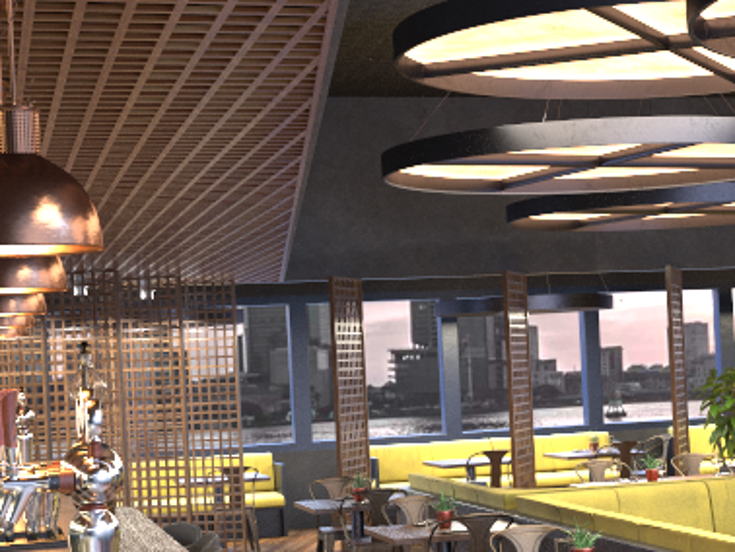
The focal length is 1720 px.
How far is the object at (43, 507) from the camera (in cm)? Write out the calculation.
Edges: (45, 466), (41, 538)
True span ≈ 19.1 cm
Span in pixels = √((45 - 41)² + (538 - 466)²) = 72 px
Depth = focal length · true span / span in pixels = 1720 · 19.1 / 72 = 456.3 cm
